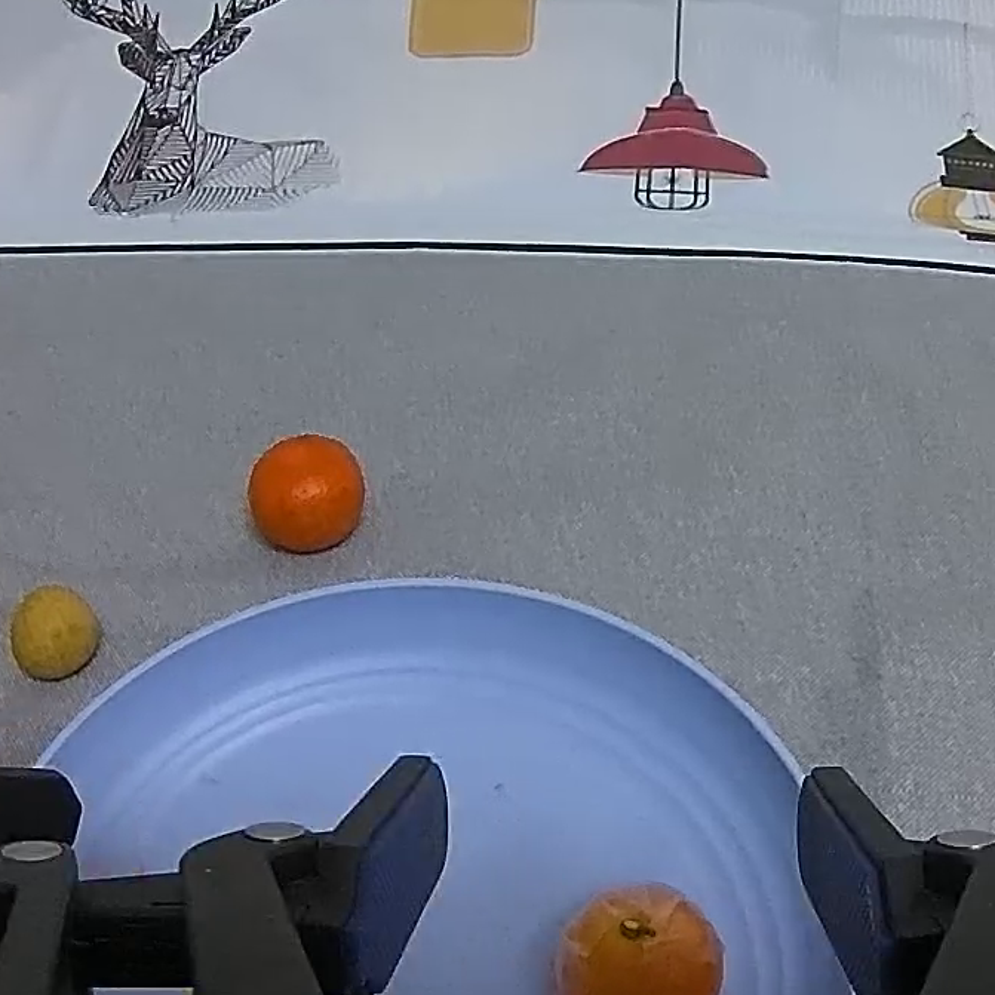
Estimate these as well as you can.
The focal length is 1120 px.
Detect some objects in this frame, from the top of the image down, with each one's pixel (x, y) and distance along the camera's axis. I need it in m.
- orange fruit: [306, 494]; 0.324 m
- yellow-green round fruit: [55, 633]; 0.289 m

